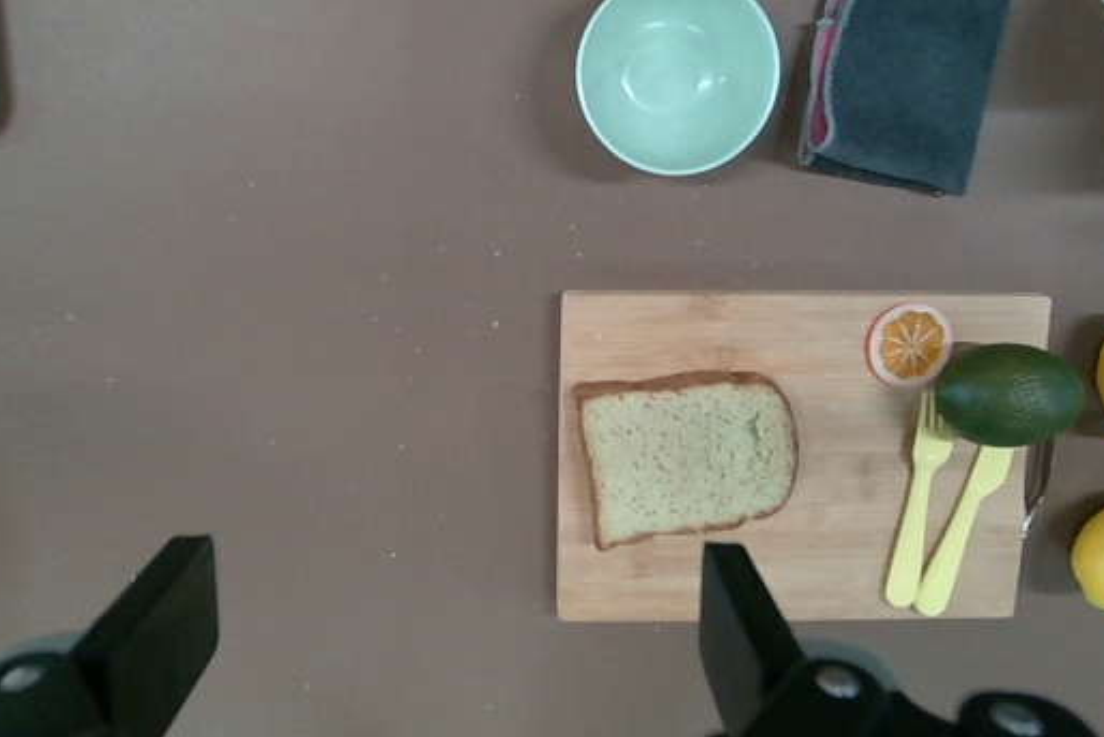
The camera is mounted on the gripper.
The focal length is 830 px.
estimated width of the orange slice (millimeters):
58
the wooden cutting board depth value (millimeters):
582
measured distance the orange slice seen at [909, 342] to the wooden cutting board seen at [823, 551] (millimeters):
160
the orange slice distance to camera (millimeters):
552
